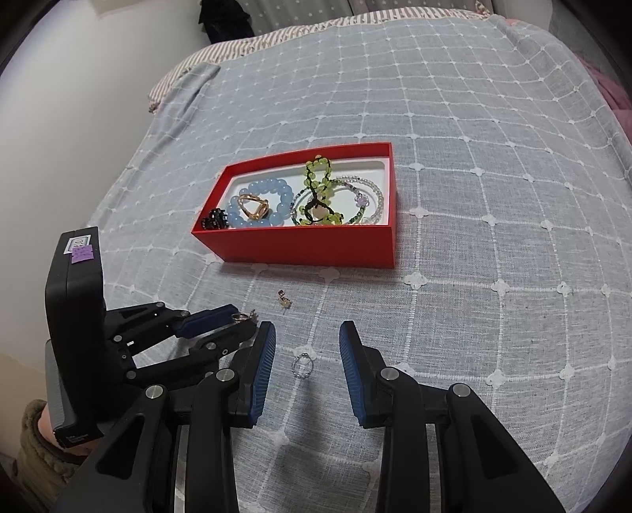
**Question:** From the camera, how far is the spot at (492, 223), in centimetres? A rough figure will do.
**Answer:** 17 cm

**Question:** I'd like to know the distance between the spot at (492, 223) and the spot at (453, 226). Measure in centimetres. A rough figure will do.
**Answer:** 4 cm

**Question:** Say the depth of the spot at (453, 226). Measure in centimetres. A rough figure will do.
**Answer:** 19 cm

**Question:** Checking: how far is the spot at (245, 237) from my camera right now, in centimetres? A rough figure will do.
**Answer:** 20 cm

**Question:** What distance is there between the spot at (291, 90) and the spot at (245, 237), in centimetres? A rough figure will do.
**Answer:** 54 cm

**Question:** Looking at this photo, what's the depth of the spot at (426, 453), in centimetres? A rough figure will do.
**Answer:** 4 cm

